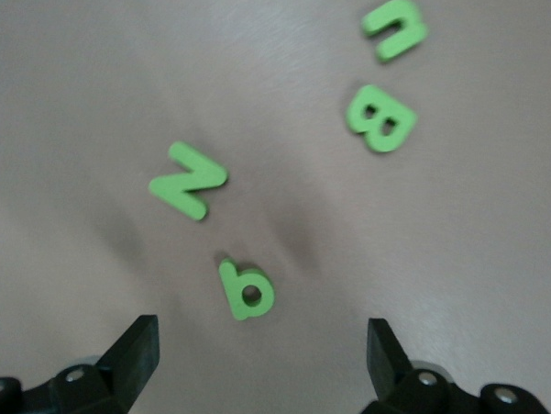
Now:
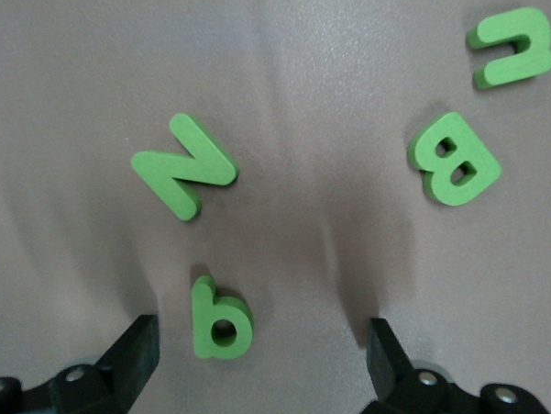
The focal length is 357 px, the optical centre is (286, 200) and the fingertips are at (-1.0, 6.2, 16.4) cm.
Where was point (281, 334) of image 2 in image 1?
[295, 286]
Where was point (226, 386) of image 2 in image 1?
[265, 339]
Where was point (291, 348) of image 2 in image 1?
[307, 295]
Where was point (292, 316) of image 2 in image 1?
[300, 269]
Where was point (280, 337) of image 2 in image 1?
[295, 289]
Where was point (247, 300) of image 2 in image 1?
[262, 268]
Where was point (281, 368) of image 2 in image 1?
[303, 312]
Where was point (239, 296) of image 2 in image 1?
[256, 266]
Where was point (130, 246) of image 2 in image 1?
[164, 252]
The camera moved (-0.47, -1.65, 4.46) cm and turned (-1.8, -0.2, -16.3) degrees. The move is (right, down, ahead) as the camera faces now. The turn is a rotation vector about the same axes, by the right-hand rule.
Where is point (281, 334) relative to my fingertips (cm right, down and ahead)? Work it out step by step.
Match in image 1: (295, 286)
Lens distortion: small
Corrected for the turn = (295, 286) rotated by (1.8, 0.2, 16.3) degrees = (273, 274)
Parallax in y = 274 − 334 = -60 px
Pixels from centre = 274 − 200 = 74 px
Depth = (focal length × move down − pixels from centre × move ahead) / parallax = (357 × (-1.65) − 74 × 4.46) / (-60) = (-589.05 − 330.04) / (-60) = -919.09 / (-60) = 15.3 cm
Right of the camera = (x − centre x) × depth / focal length = (281 − 286) × 15.3 / 357 = -0.2 cm
Down from the camera = (y − centre y) × depth / focal length = (334 − 200) × 15.3 / 357 = 5.7 cm
Offset = (right, down, depth) − fingertips = (-0.2, 5.7, 15.3) − (-1.0, 6.2, 16.4) = (0.8, -0.5, -1.1) cm
Would closing now pinch that exact spot? yes
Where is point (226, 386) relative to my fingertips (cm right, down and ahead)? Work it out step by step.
Match in image 1: (265, 339)
Lens distortion: small
Corrected for the turn = (265, 339) rotated by (1.8, 0.2, 16.3) degrees = (230, 315)
Parallax in y = 315 − 386 = -71 px
Pixels from centre = 315 − 200 = 115 px
Depth = (focal length × move down − pixels from centre × move ahead) / parallax = (357 × (-1.65) − 115 × 4.46) / (-71) = (-589.05 − 512.9) / (-71) = -1101.95 / (-71) = 15.5 cm
Right of the camera = (x − centre x) × depth / focal length = (226 − 286) × 15.5 / 357 = -2.6 cm
Down from the camera = (y − centre y) × depth / focal length = (386 − 200) × 15.5 / 357 = 8.1 cm
Offset = (right, down, depth) − fingertips = (-2.6, 8.1, 15.5) − (-1.0, 6.2, 16.4) = (-1.6, 1.9, -0.9) cm
Would closing now pinch that exact spot? maybe
